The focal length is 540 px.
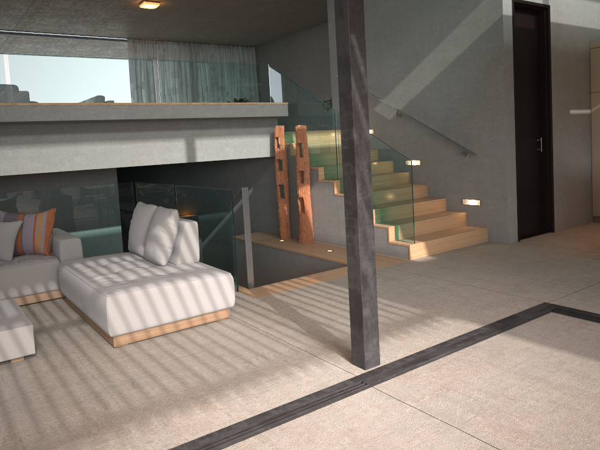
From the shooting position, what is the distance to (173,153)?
277 inches

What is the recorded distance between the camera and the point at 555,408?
2.78 metres

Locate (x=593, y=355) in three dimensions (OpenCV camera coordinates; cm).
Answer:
(180, 80, 336)

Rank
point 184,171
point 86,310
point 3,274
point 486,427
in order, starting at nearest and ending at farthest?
point 486,427 → point 86,310 → point 3,274 → point 184,171

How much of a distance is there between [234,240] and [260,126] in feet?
10.0

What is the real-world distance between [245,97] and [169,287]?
4097 mm

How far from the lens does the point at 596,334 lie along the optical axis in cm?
370

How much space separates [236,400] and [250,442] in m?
0.41

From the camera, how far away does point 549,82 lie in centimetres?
690

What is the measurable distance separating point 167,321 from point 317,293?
148 centimetres

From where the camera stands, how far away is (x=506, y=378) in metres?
3.13

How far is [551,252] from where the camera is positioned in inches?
239

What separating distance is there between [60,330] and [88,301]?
0.42m

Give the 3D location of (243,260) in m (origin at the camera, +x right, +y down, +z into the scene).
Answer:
(-0.85, 0.53, 8.17)

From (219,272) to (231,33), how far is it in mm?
10769

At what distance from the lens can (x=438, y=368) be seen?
3.31 metres

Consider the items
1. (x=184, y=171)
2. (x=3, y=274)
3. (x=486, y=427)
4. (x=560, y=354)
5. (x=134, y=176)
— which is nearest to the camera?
(x=486, y=427)

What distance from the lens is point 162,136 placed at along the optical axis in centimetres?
692

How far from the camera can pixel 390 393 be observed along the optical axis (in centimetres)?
304

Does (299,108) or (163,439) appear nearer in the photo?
(163,439)

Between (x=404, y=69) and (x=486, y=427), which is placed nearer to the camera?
(x=486, y=427)

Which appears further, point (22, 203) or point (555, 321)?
point (22, 203)

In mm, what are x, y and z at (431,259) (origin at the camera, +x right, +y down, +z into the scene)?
(1469, 384, 6050)
